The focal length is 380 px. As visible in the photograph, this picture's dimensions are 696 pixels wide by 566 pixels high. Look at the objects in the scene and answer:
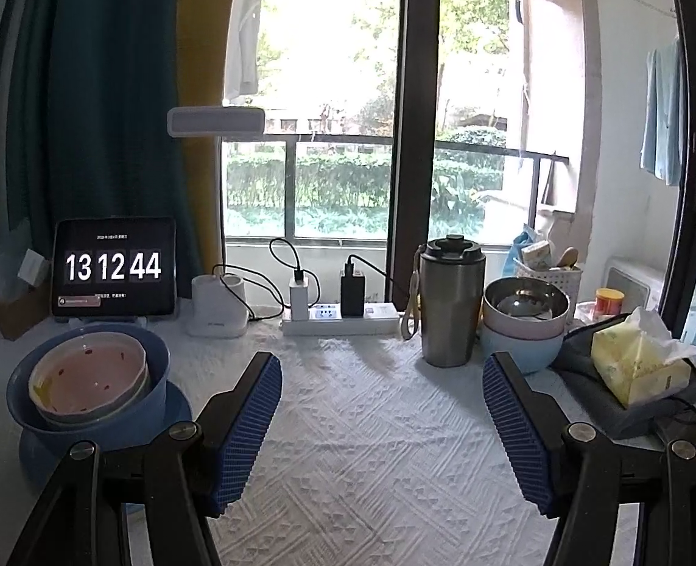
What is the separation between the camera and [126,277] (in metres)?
0.569

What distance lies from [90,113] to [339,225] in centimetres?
173.0

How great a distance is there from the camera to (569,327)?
50.5cm

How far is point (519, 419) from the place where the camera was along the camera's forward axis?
0.084 metres

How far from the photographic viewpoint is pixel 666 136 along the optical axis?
1157 mm

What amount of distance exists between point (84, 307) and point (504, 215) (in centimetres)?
221.7

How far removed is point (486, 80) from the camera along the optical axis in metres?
1.852

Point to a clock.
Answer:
[114,267]

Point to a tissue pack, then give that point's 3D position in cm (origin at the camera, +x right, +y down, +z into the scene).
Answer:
[640,362], at (32.3, 9.7, 31.8)

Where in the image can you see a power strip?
(341,325)

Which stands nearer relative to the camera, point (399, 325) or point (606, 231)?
point (399, 325)

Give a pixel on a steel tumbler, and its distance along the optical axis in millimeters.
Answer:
[451, 307], 464 millimeters

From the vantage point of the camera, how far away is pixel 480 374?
0.469m

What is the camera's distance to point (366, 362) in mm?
511

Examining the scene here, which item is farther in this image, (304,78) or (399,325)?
(304,78)

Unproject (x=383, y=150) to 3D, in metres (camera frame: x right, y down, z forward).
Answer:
(0.193, -0.739, 1.986)

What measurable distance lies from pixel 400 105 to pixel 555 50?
189.9 cm

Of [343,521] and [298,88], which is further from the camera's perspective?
[298,88]

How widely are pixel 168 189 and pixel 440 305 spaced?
19.00 inches

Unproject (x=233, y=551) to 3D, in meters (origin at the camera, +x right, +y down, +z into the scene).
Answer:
(-0.092, 0.206, 0.223)

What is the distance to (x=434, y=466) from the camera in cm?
32.0
